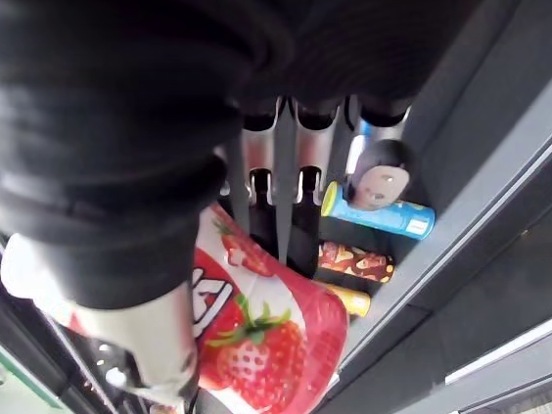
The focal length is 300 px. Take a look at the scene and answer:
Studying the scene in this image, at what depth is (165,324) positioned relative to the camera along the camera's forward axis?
0.239 ft

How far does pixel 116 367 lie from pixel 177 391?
0.02m

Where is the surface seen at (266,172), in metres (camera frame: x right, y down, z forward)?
(-0.004, -0.016, 0.138)

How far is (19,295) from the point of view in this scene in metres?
0.09

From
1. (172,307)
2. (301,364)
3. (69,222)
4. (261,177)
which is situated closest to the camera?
(69,222)

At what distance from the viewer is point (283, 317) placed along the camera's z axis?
0.336 feet

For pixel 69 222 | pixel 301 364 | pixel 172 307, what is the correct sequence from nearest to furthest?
1. pixel 69 222
2. pixel 172 307
3. pixel 301 364

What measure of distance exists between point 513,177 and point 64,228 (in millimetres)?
420

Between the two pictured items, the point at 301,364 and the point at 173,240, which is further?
the point at 301,364

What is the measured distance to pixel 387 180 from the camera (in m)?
0.11

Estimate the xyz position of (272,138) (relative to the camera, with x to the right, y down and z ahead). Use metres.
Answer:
(-0.002, -0.028, 0.124)

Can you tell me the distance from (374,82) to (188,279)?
67 mm

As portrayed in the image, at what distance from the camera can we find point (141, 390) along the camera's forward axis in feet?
0.26

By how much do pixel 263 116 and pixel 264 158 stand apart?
1.9cm

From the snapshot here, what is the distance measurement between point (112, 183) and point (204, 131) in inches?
0.76

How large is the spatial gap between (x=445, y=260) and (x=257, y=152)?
0.44 meters

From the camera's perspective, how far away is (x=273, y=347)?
0.10m

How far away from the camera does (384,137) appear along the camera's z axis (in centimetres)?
10.5

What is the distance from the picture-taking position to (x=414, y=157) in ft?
0.35

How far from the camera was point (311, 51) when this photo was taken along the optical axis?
6.6 cm

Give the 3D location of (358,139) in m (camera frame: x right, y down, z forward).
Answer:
(0.028, -0.023, 0.106)

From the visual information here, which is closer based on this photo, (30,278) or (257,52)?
(257,52)

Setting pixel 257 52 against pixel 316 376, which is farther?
pixel 316 376
